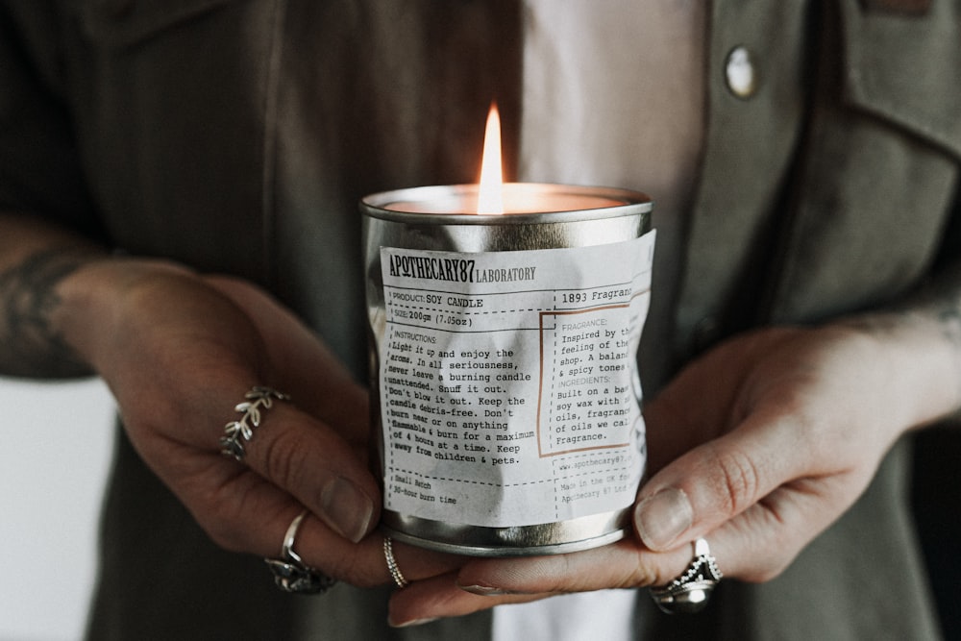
[request] So is the leaf-shaped ring at (248, 420) further from the camera than 70 cm, would you say?
[reply] No.
[request] Tell me the distance from the viewpoint to the metal tin at (487, 238). Answer in cm.
[reply] The distance from the camera to the metal tin at (487, 238) comes out to 33.1 cm.
[request] Judge whether the lit candle at (507, 358) lies more than 70 cm away from the camera.
[reply] No.
[request] between the spot at pixel (589, 22) and the spot at pixel (624, 532) which is further from camera
[reply] Given the spot at pixel (589, 22) and the spot at pixel (624, 532), the farther one from the lens is the spot at pixel (589, 22).
[request] Checking: how far is the ring at (296, 567) from my camera right now? Answer in cm.
[reply] The ring at (296, 567) appears at a camera distance of 39.6 cm.
[request] If I drew a straight line from the ring at (296, 567) to the leaf-shaped ring at (248, 420), how long would it be? Answer in cm.
[reply] A straight line from the ring at (296, 567) to the leaf-shaped ring at (248, 420) would be 4.9 cm long.
